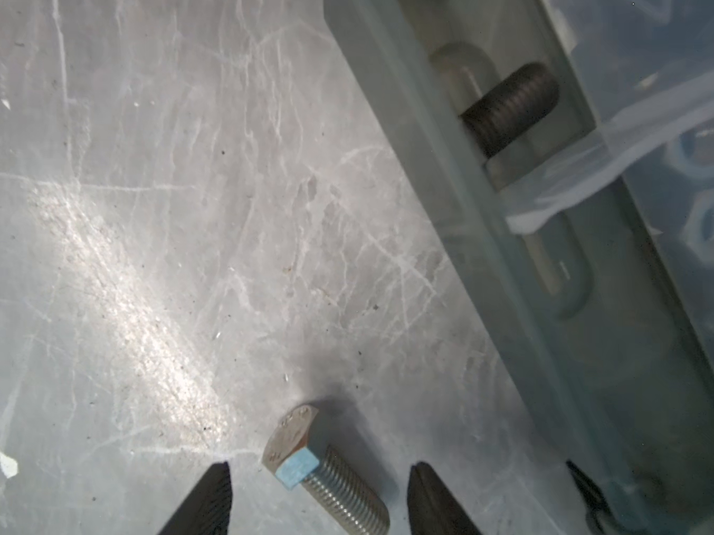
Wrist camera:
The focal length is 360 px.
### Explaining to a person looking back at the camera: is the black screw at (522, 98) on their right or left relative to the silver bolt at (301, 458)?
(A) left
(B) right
A

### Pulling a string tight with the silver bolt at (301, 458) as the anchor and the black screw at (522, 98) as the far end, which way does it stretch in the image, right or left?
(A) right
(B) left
A

